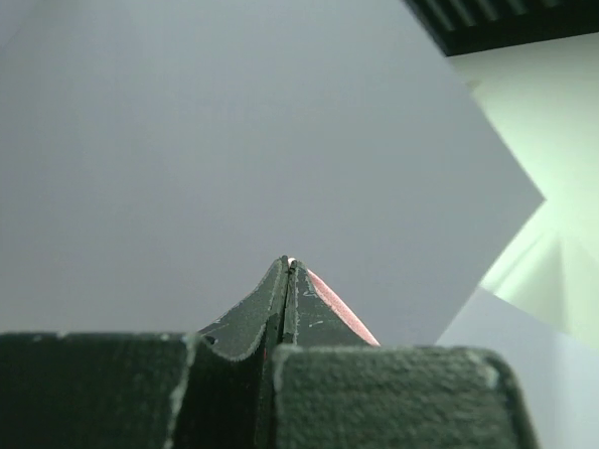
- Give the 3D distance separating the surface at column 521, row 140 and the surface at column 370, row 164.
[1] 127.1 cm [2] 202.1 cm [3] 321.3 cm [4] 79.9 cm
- 4
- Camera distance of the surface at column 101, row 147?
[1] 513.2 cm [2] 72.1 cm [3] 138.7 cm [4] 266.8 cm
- 2
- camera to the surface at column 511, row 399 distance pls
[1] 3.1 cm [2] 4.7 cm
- 1
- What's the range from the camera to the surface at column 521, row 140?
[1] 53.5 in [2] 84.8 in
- 1
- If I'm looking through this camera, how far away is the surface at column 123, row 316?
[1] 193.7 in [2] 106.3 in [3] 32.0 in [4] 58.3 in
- 3
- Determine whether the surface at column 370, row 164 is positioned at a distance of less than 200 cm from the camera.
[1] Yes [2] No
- 1
